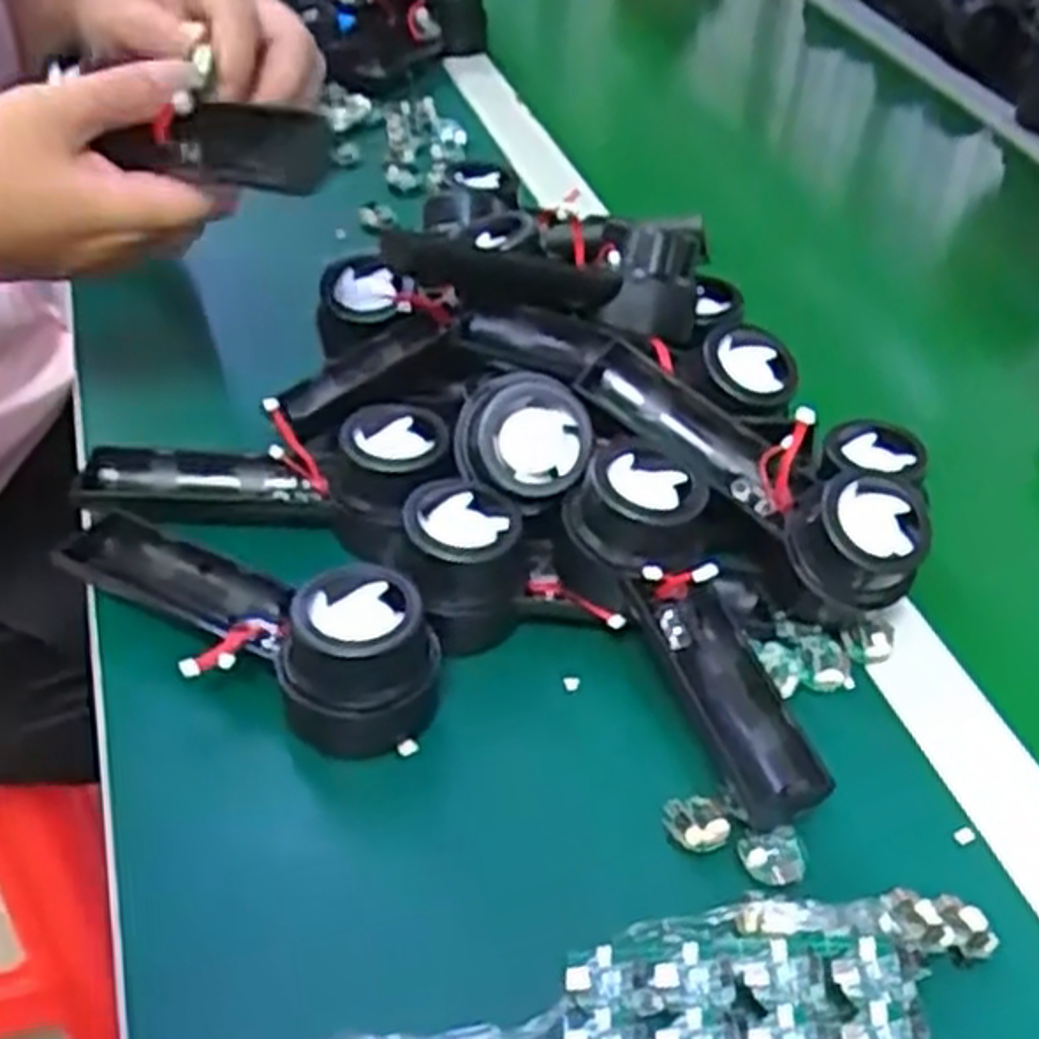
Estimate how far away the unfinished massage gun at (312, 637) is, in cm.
46.2
